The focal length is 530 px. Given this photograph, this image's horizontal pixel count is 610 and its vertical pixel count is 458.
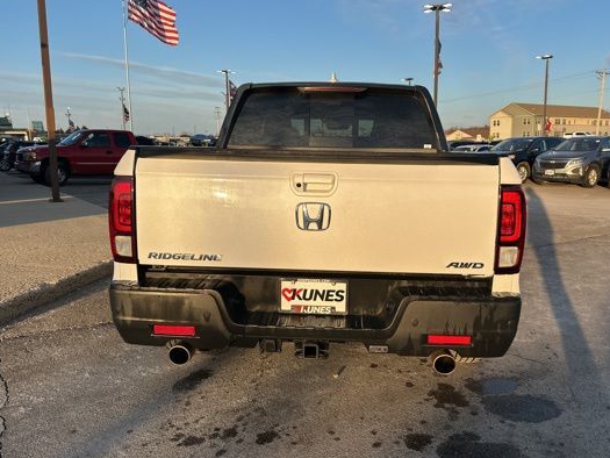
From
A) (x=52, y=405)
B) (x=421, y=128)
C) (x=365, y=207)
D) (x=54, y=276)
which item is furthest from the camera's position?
(x=54, y=276)

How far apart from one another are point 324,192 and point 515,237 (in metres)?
1.07

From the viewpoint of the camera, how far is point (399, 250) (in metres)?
2.88

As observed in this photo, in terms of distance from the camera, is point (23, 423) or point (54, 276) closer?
point (23, 423)

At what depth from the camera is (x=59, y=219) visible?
1004 cm

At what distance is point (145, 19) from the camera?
2056 centimetres

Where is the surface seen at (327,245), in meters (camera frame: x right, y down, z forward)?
(0.12, 0.09, 2.90)

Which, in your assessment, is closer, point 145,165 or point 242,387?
point 145,165

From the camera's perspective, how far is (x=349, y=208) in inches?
112

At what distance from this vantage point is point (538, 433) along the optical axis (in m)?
3.04

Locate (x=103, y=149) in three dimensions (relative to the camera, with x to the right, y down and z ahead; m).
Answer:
(-6.92, -2.75, 18.55)

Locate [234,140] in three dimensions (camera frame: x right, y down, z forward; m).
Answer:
(-0.55, -0.69, 4.14)

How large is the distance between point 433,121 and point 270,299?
1.96 meters

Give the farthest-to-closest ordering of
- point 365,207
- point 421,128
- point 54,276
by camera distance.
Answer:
point 54,276
point 421,128
point 365,207

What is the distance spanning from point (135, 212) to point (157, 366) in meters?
1.53

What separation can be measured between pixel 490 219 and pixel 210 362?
93.1 inches

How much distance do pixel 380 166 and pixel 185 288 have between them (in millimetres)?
1255

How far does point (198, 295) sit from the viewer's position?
9.50 feet

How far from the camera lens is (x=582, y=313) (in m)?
5.20

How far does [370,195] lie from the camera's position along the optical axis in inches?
111

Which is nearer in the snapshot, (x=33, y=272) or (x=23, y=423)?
(x=23, y=423)

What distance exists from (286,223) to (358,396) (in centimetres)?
136

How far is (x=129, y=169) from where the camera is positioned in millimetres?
2928
